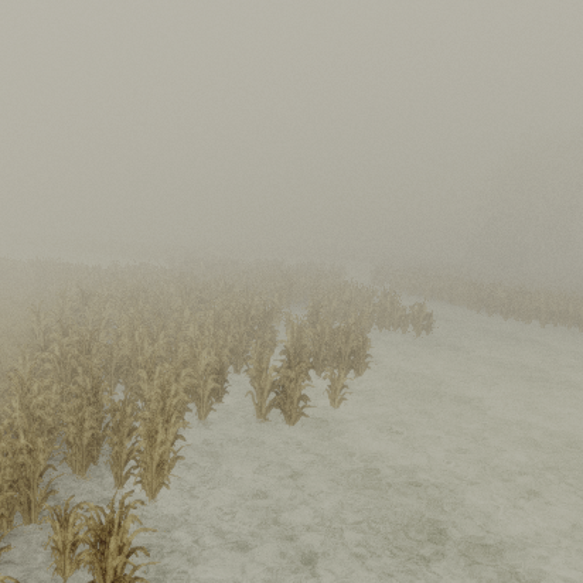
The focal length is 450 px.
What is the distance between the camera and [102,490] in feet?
25.1

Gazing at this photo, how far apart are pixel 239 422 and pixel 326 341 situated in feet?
18.0

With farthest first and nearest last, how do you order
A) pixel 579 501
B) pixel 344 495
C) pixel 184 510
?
1. pixel 579 501
2. pixel 344 495
3. pixel 184 510

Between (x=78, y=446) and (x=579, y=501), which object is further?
(x=579, y=501)

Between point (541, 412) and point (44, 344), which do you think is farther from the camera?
point (541, 412)

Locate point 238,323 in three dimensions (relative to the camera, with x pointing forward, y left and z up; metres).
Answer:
(16.21, 1.94, -1.25)

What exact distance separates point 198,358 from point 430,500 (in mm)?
6484

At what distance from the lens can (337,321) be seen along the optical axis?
2398cm

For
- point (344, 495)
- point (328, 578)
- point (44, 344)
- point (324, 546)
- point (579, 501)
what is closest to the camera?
point (328, 578)

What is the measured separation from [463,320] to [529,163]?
34277 mm

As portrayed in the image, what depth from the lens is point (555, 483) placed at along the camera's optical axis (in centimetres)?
953

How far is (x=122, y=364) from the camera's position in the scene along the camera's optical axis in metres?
12.1

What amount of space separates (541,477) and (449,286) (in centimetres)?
2442

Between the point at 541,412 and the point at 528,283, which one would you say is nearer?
the point at 541,412

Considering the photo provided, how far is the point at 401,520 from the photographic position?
7.76 meters

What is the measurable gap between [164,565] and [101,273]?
23.0 m

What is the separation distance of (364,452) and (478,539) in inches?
125

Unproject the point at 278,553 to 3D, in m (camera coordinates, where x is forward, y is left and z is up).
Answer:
(6.57, 0.21, -4.09)

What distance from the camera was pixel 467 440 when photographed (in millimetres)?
11238

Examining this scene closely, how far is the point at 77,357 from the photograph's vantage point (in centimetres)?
994

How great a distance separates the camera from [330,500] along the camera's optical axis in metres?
8.15
